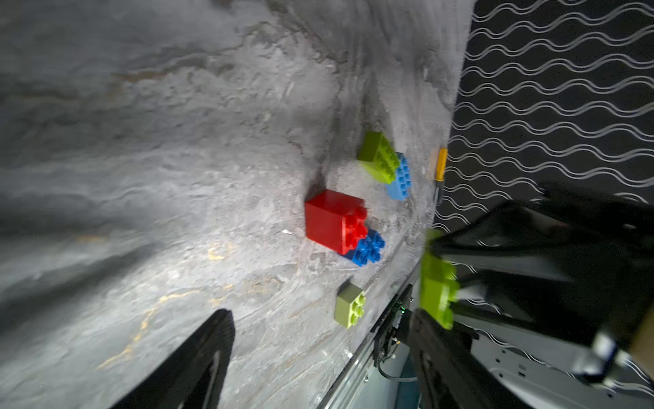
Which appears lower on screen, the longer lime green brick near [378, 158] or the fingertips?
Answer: In the picture, the fingertips appear lower than the longer lime green brick near [378, 158].
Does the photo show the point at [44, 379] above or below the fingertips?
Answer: The point at [44, 379] appears below the fingertips in the photo.
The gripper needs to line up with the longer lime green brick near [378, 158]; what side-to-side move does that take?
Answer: Measured sideways from the fingers, the position of the longer lime green brick near [378, 158] is 57 mm right.
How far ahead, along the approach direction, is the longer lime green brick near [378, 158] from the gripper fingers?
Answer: For the fingertips to be even with the longer lime green brick near [378, 158], the arm must advance 160 mm.
